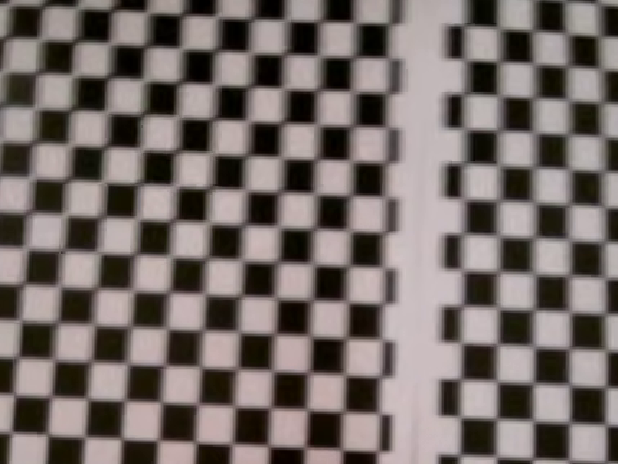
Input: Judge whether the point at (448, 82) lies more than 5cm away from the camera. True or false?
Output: True
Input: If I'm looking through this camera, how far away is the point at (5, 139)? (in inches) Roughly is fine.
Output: 4
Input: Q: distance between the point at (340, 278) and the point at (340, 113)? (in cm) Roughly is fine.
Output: 3
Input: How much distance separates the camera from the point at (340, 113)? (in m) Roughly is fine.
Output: 0.10
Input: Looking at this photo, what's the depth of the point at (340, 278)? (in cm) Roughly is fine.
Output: 10
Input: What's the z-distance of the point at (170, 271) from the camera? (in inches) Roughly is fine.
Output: 4
